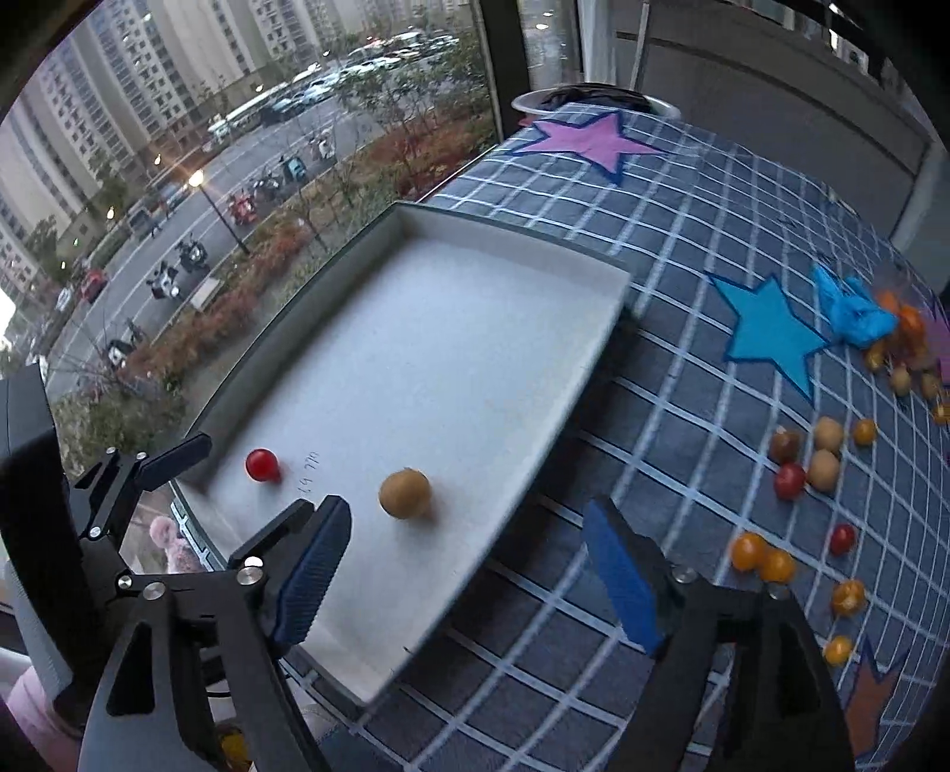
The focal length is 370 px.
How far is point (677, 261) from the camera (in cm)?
24.6
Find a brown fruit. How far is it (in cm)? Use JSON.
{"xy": [404, 492], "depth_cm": 17.5}
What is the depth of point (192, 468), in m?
0.210
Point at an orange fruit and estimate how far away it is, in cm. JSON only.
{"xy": [747, 553], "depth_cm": 13.6}
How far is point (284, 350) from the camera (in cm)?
25.2
